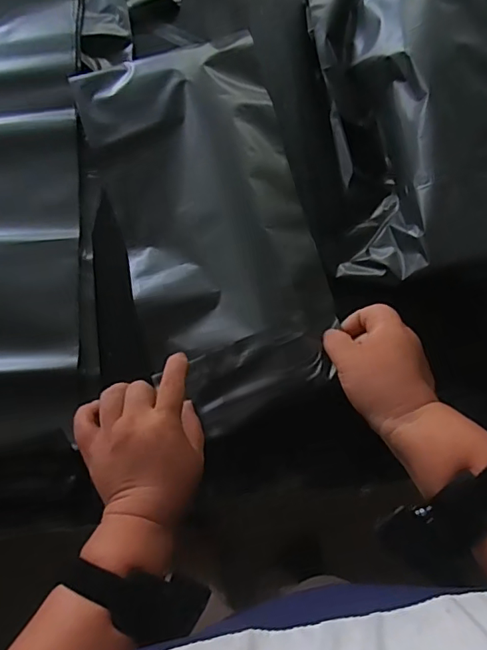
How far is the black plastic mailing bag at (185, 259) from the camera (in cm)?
49.1
